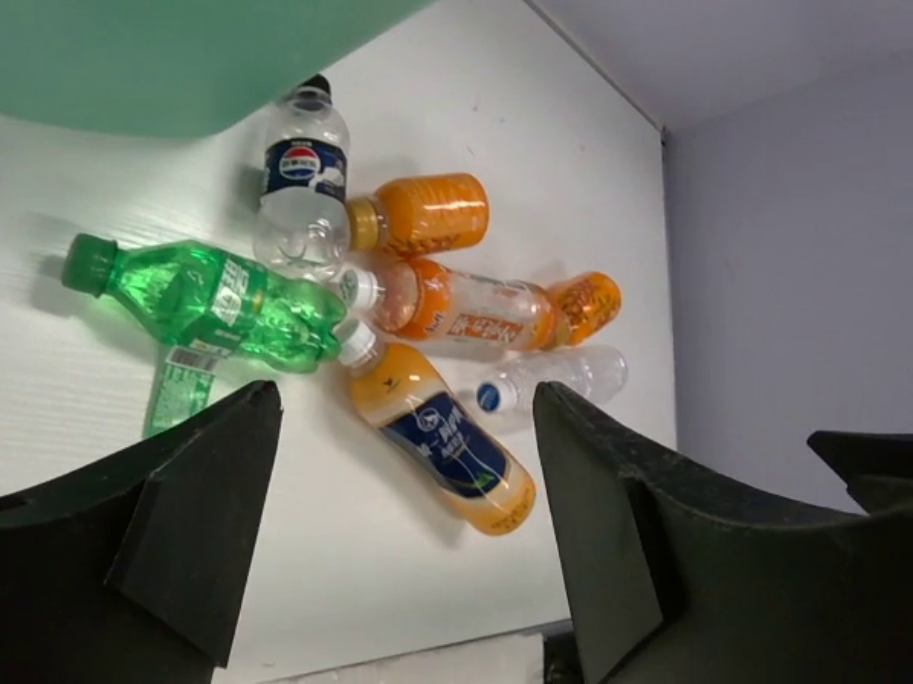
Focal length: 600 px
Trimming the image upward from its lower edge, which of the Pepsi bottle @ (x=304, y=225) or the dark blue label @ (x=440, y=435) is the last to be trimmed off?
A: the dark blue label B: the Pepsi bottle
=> B
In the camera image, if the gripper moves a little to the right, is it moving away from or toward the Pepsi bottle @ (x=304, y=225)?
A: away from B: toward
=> A
